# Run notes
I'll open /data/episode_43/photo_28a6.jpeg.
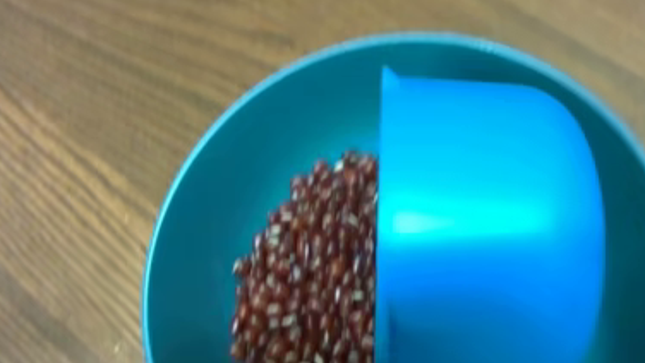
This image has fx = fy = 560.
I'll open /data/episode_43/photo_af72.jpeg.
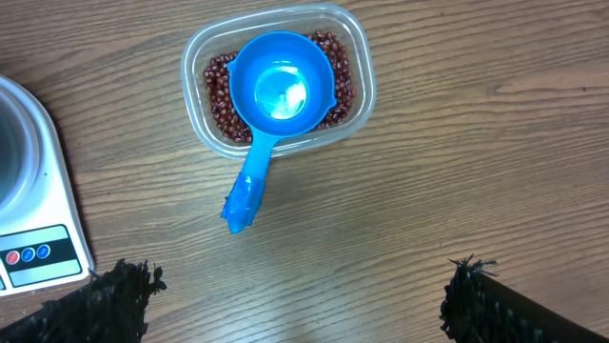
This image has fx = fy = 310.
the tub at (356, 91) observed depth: 0.270 meters
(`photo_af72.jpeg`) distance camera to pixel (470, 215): 0.362 meters
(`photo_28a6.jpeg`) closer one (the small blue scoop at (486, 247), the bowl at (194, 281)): the small blue scoop
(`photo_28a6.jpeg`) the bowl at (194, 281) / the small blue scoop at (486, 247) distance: 0.126 meters
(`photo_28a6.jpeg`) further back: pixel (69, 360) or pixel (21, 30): pixel (21, 30)
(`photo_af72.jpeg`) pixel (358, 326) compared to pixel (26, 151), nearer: pixel (26, 151)
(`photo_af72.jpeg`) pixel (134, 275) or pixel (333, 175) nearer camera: pixel (134, 275)
